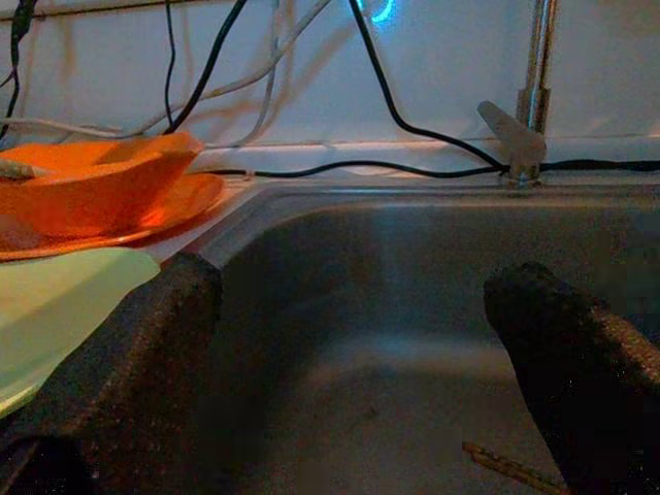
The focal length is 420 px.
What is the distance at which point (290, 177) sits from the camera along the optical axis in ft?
1.64

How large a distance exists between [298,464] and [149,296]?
0.31m

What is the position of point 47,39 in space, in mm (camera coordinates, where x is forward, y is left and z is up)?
(501, 339, 243)

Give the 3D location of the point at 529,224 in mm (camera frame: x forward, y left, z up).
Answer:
(383, -186, 16)

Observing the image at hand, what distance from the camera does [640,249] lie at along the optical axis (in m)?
0.36

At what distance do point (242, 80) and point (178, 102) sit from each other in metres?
0.09

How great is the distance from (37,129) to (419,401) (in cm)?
58.3

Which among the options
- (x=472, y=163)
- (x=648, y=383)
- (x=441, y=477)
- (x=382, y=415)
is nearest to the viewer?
(x=648, y=383)

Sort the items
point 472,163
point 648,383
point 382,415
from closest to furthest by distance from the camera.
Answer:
point 648,383, point 382,415, point 472,163

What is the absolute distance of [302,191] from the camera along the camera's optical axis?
437 mm

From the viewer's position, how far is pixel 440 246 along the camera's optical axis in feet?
1.32

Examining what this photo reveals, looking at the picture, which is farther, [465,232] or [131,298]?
[465,232]

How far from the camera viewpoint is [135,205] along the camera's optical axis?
0.32 metres

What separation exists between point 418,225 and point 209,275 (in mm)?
330

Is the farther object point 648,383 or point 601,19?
point 601,19

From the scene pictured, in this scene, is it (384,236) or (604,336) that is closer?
(604,336)

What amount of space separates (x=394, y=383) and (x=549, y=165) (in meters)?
0.28

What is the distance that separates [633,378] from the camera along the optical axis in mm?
62

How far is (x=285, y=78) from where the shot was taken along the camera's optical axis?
1.542 ft

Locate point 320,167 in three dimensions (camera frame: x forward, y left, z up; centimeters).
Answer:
(49.5, 1.0, 8.7)

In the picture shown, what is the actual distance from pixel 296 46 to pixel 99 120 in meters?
0.28

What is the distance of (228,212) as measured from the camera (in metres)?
0.39

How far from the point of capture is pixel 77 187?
0.28 metres
